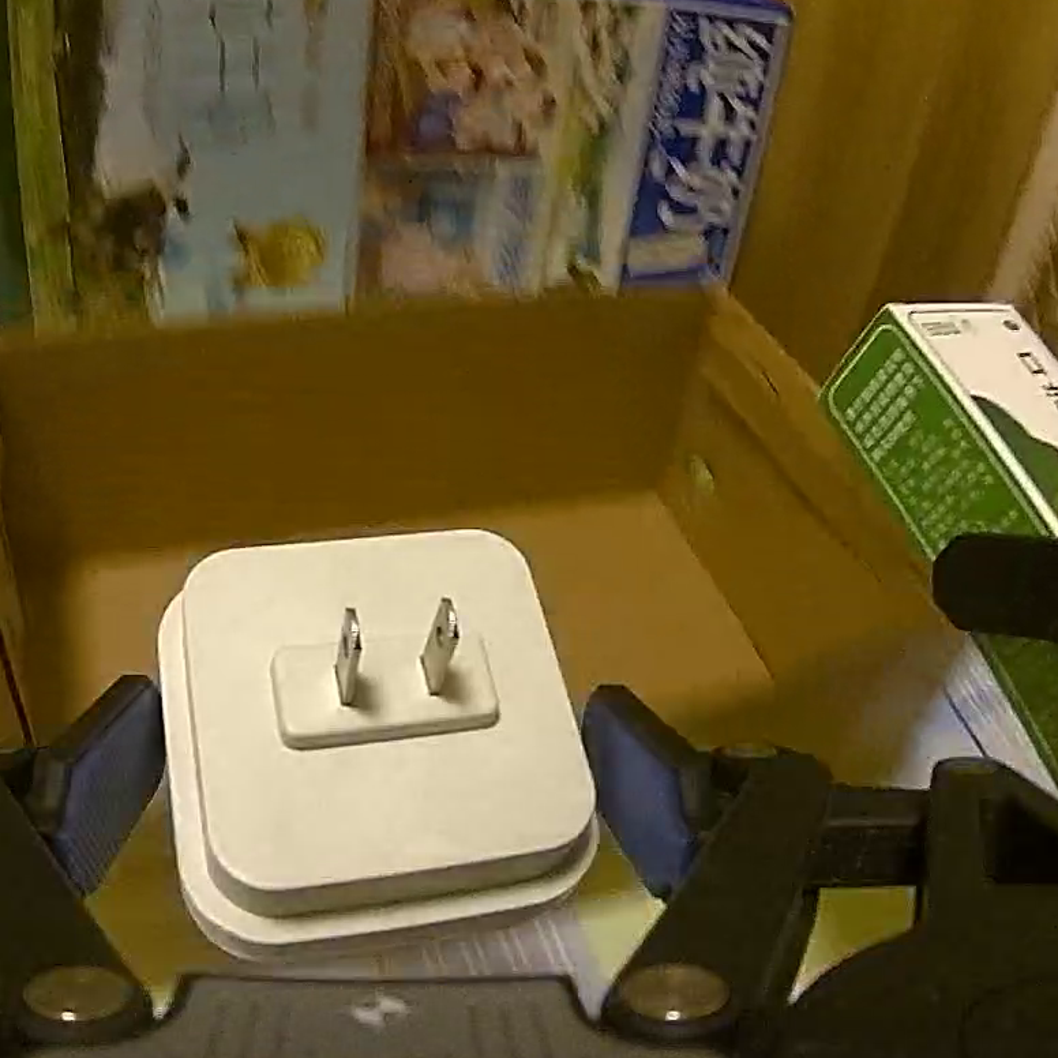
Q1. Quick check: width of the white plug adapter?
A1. 5.7 cm

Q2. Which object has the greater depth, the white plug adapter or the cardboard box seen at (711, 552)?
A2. The cardboard box

